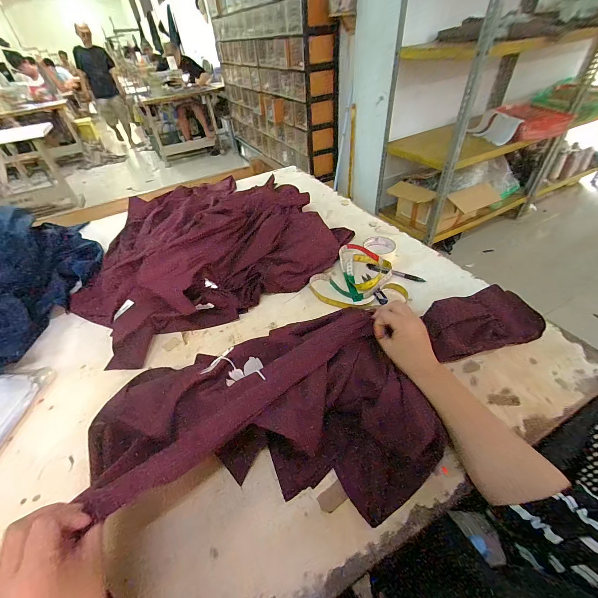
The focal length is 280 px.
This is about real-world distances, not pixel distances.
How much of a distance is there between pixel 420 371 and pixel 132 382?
467 mm

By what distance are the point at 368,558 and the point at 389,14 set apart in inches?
80.94

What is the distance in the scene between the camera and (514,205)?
1.930 meters

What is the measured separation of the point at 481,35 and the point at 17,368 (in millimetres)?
1855

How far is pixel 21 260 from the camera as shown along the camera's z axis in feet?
2.047

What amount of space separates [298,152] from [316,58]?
621mm

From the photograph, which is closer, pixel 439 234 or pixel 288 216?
pixel 288 216

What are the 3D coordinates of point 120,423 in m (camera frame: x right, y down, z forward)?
(-0.273, 0.192, 0.437)

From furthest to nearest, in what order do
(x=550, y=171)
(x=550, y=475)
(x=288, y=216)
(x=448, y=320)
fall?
(x=550, y=171), (x=288, y=216), (x=448, y=320), (x=550, y=475)

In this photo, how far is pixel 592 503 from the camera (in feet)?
0.970

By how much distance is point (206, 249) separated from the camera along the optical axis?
629 millimetres

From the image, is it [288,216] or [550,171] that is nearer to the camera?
[288,216]

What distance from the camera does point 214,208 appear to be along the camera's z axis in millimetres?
693

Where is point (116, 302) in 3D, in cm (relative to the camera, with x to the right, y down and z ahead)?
(-37.5, 0.8, 58.4)

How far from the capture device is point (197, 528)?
14.00 inches

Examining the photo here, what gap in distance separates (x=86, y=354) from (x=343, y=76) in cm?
211.3

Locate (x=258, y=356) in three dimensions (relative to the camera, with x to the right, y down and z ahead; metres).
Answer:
(-0.066, 0.095, 0.468)

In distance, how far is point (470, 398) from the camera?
1.239 feet

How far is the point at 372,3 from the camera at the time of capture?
148.6 cm

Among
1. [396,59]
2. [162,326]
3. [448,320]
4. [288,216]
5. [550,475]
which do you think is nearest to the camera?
[550,475]

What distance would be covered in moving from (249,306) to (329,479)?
36.4 cm

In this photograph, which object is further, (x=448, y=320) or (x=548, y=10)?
(x=548, y=10)

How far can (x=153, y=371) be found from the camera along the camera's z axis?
506mm
